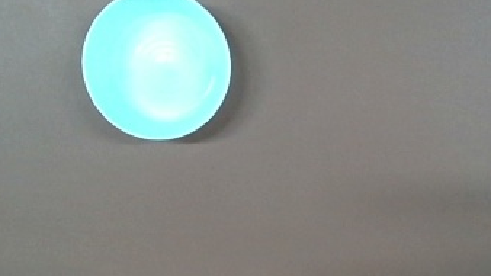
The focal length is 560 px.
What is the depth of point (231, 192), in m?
0.515
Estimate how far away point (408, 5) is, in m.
0.487
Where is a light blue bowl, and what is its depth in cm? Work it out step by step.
Location: (157, 53)
Endpoints: (102, 10), (210, 118)
Apparent size = √((210 − 102)² + (118 − 10)²) = 153 px
Physical size ≈ 12.2 cm
Distance = focal length × physical size / apparent size = 560 × 12.2 / 153 = 44.7 cm
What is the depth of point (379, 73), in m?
0.497
